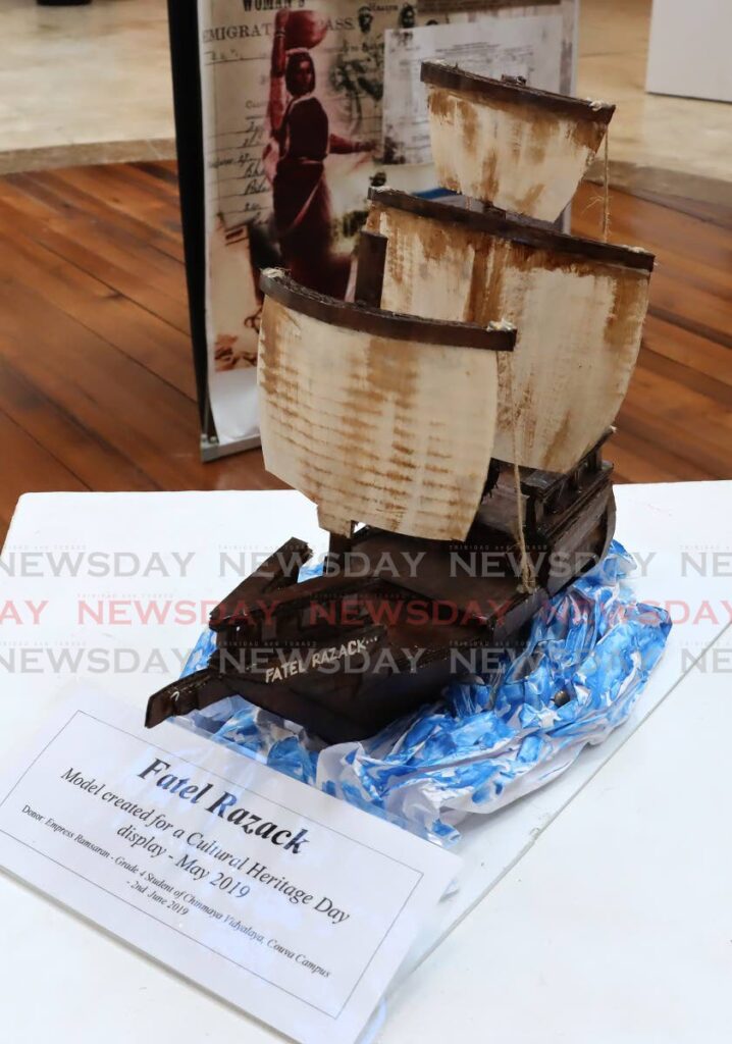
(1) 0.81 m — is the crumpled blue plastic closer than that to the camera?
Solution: no
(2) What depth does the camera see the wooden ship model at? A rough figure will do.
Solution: 1.3 m
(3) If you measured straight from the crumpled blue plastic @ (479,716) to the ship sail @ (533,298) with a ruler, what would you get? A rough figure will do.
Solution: 0.3 m
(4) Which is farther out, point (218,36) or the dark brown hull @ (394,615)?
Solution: point (218,36)
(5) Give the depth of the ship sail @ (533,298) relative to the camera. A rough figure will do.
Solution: 1.4 m
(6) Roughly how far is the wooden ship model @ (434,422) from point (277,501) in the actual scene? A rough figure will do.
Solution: 0.5 m
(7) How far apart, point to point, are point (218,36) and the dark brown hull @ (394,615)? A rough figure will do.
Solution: 0.7 m
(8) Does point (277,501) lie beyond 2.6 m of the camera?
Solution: no
